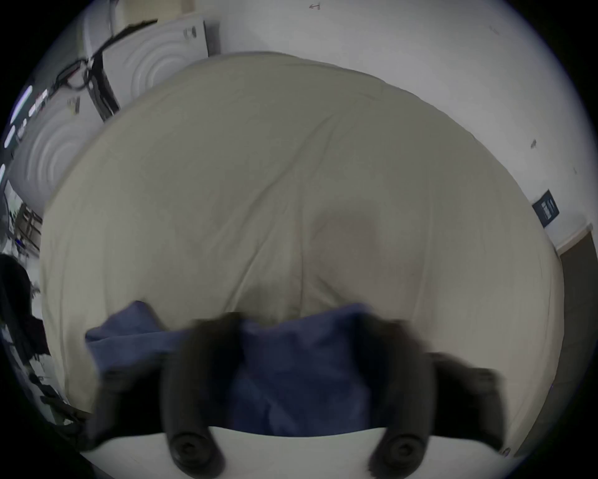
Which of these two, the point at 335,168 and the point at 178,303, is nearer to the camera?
the point at 178,303

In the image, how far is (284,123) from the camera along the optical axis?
6.84 inches

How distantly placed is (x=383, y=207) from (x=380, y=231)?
0.022m

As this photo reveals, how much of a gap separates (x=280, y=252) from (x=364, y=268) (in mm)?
56

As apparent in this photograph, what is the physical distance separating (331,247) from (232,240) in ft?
0.226

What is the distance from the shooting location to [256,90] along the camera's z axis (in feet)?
0.753

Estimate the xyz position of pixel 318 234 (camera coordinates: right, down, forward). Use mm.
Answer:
(13, -4, 120)

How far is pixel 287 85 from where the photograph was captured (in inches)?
9.18

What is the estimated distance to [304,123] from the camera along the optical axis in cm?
17.3

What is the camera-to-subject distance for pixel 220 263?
0.373 feet

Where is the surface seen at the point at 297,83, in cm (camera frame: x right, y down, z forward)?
(-0.3, -28.4, 23.9)

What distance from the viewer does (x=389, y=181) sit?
138mm

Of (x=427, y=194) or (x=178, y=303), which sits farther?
(x=427, y=194)

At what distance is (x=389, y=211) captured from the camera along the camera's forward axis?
12.7 cm

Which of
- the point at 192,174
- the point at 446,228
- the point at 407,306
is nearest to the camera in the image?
the point at 407,306

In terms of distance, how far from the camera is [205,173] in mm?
147

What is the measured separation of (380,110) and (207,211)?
26.5cm

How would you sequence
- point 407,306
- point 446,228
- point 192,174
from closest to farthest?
point 407,306 → point 446,228 → point 192,174

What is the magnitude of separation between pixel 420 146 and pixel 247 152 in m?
0.202

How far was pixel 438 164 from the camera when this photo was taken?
153 mm

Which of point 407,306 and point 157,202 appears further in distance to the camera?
point 157,202

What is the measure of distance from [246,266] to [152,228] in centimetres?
10.4

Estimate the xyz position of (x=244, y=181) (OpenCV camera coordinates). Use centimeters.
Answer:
(-4.6, -4.9, 14.0)
